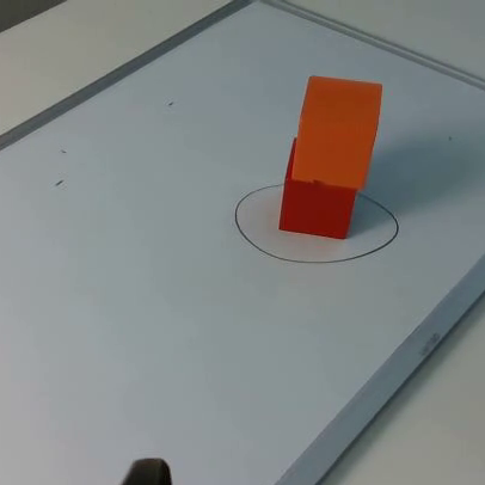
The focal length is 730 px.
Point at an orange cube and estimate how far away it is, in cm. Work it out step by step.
Pixel: (339, 130)
Opposite edges: (314, 234), (347, 79)
Size in the image = √((347 - 314)² + (234 - 79)²) = 158 px
Actual size ≈ 10.9 cm
Depth = focal length × actual size / size in the image = 730 × 10.9 / 158 = 50.4 cm
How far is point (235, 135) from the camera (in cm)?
62.3
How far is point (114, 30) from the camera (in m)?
0.762
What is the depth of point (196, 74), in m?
0.689
